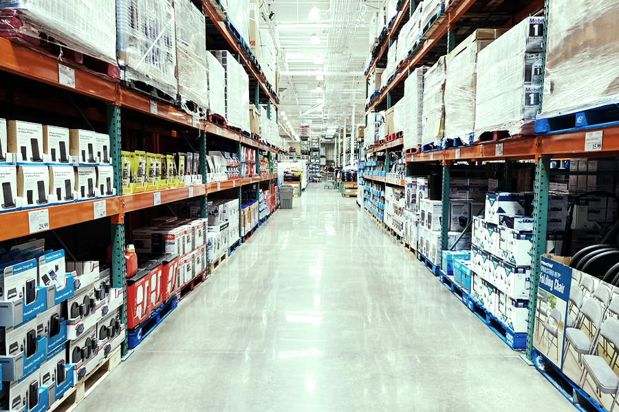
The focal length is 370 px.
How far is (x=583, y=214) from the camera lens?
2.96 metres

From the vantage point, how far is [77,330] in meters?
2.16

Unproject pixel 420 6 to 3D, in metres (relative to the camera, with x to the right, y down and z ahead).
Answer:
(1.61, -2.90, 5.36)

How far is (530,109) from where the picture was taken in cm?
270

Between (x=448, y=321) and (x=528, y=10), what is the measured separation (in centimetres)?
364

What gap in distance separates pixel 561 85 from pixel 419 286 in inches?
112

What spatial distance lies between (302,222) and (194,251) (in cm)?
585

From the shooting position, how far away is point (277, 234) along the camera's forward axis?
8.06 metres

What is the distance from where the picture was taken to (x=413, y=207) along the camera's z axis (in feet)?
20.4

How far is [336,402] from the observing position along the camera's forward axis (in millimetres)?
2270

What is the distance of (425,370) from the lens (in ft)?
8.64

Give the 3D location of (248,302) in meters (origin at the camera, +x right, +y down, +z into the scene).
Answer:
(-0.65, 1.03, 3.95)

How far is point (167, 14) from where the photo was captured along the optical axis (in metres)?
3.16

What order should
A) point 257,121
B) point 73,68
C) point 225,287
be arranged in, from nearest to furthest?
point 73,68
point 225,287
point 257,121

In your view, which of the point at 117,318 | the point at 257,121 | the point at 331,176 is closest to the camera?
the point at 117,318

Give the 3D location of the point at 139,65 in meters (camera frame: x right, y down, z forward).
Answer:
(-1.24, -1.03, 2.69)

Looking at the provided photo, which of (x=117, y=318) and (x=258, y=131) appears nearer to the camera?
(x=117, y=318)

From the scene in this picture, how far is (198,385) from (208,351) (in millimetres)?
464

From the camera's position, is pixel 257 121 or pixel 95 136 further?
pixel 257 121

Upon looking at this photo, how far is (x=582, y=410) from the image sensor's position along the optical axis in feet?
7.10

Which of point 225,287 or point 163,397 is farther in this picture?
point 225,287

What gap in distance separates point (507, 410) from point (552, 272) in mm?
948

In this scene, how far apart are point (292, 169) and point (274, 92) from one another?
11.0 meters
